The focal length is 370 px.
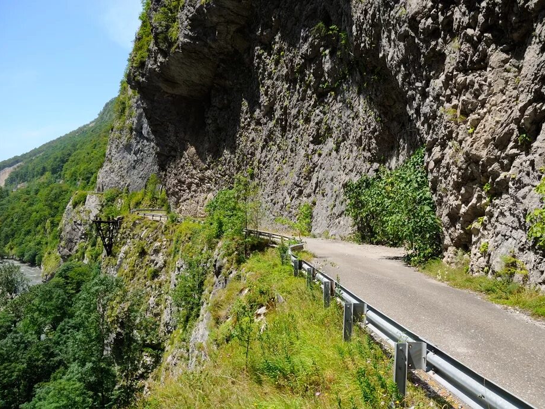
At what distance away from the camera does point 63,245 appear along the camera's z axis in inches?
2473

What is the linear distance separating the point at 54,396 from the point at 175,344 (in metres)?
6.98

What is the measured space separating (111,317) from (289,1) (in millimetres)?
26447

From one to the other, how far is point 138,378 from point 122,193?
3851 centimetres

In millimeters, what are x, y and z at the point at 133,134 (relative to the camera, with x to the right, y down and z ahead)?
(-20444, -10371, 54723)

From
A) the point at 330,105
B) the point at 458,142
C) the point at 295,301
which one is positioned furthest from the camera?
the point at 330,105

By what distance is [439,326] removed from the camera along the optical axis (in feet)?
18.6

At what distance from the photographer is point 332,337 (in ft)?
18.0

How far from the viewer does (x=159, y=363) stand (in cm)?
2163

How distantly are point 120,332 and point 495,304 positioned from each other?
24.2 metres

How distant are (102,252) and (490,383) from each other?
47.5m

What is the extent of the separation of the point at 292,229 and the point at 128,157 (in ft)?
128

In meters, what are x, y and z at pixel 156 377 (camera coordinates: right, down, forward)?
(-5.97, 8.87, 19.06)

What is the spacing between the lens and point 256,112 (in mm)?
32285

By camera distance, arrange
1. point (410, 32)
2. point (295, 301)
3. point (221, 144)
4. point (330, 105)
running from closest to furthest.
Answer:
point (295, 301)
point (410, 32)
point (330, 105)
point (221, 144)

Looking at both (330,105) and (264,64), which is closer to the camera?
(330,105)

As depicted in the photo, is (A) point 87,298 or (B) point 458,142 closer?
(B) point 458,142

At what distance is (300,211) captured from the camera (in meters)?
23.4

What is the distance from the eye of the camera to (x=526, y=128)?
8.05m

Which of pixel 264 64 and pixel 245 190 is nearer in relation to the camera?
pixel 245 190

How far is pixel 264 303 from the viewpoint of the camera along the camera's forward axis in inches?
361

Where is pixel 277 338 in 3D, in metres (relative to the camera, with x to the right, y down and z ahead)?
(0.09, 2.31, 6.31)

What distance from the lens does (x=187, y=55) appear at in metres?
33.0
